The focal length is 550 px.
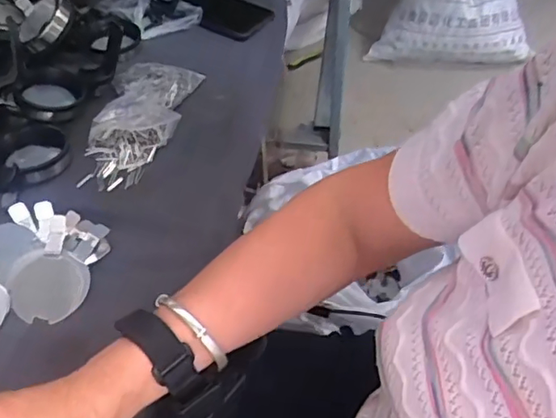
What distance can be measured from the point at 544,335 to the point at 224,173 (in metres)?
0.41

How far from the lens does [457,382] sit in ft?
0.90

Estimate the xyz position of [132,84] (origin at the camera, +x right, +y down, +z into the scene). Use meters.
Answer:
(-0.155, -0.133, 0.588)

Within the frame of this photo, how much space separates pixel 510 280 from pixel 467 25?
1380mm

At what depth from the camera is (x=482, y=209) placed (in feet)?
1.01

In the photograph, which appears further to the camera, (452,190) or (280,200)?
(280,200)

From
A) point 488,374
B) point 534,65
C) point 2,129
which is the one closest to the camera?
point 488,374

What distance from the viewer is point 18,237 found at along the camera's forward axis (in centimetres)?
46.0

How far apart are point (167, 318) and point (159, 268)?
12.1 centimetres

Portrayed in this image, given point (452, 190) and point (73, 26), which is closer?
point (452, 190)

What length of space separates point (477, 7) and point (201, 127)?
46.42 inches

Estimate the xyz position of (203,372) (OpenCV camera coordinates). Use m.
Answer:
(-0.049, 0.107, 0.361)

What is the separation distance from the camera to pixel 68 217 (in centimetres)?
46.7

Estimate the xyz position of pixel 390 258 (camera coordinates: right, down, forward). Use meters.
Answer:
(0.083, 0.036, 0.408)

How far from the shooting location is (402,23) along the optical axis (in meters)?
1.52

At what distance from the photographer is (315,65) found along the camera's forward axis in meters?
1.54

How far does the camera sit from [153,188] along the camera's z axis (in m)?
0.52

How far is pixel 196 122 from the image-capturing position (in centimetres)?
58.6

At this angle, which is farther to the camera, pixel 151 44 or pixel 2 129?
pixel 151 44

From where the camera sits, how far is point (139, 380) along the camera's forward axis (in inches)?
12.95

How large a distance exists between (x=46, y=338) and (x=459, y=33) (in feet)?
4.47

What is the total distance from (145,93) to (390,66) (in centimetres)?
110.2

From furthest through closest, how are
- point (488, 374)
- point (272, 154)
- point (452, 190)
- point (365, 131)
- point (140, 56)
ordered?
point (365, 131)
point (272, 154)
point (140, 56)
point (452, 190)
point (488, 374)
